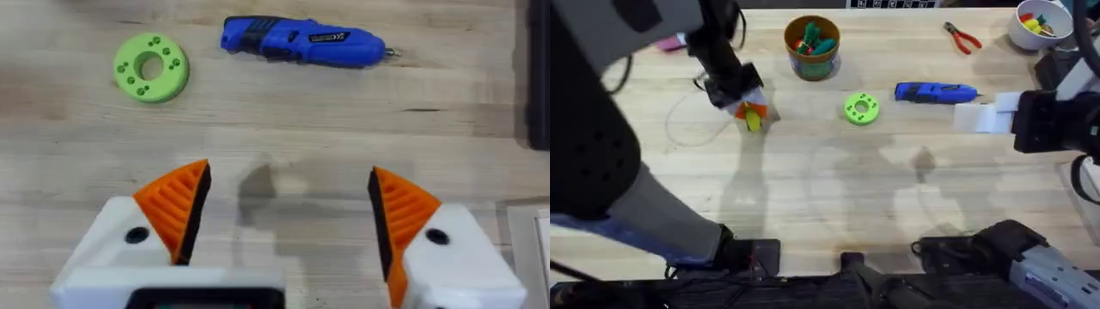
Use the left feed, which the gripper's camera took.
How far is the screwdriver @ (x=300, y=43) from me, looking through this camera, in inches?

15.1 in

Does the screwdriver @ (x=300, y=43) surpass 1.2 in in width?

yes

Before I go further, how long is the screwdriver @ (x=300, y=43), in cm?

23.1 cm

